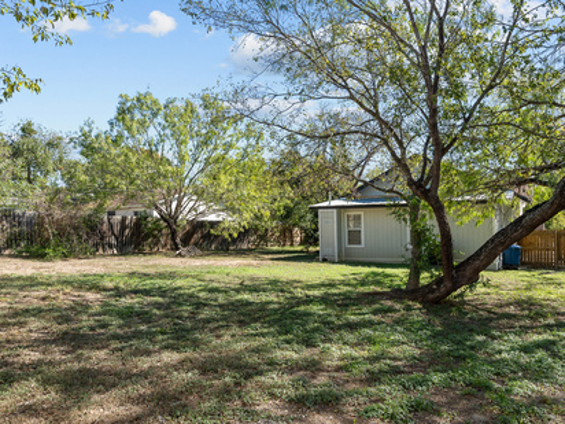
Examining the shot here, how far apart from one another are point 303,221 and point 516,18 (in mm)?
19039

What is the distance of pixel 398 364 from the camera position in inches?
200

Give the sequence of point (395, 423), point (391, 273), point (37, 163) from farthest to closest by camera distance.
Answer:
point (37, 163), point (391, 273), point (395, 423)

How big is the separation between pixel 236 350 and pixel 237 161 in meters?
16.6

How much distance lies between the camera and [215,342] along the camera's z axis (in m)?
5.86

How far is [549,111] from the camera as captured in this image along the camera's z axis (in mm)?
7243

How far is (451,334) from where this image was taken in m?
6.50

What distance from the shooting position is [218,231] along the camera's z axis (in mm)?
22924

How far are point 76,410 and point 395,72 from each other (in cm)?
621

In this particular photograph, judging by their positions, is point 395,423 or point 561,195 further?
point 561,195

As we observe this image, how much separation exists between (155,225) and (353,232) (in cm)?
987

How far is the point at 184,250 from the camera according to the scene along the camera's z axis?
2210cm

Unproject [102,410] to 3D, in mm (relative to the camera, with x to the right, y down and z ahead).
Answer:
(-1438, 1590, 3732)

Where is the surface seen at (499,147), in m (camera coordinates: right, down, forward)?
(3.58, -1.06, 7.56)

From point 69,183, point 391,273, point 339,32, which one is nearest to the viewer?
point 339,32

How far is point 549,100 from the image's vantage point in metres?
6.60

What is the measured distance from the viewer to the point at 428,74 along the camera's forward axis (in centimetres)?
703

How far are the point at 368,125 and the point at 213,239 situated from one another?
1930 centimetres

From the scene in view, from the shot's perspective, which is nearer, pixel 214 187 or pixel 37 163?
pixel 214 187

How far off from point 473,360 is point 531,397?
1104 millimetres

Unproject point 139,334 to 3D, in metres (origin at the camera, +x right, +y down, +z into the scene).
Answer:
(-1.91, 1.63, 6.25)

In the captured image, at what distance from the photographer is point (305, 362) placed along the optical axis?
504 centimetres

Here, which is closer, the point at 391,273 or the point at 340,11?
the point at 340,11
